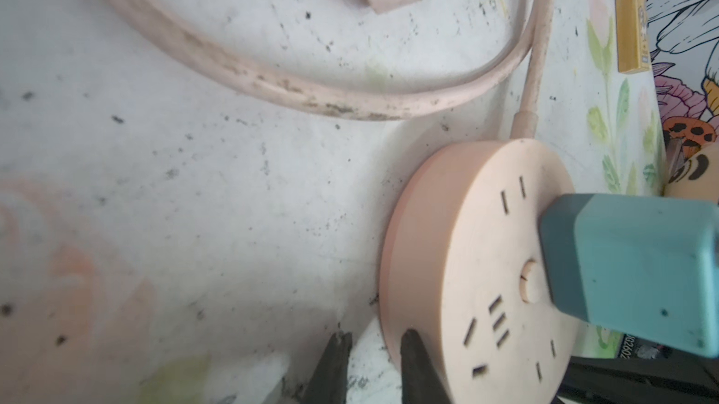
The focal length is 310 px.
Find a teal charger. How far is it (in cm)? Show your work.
Pixel: (635, 273)
Edges: (630, 333), (637, 197)
Apparent span = √((637 - 630)² + (333 - 197)²) = 136 px
True span ≈ 4.4 cm
Depth = focal length · true span / apparent span = 310 · 4.4 / 136 = 10.0 cm
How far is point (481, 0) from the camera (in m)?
0.143
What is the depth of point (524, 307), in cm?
11.2
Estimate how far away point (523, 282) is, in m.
0.109
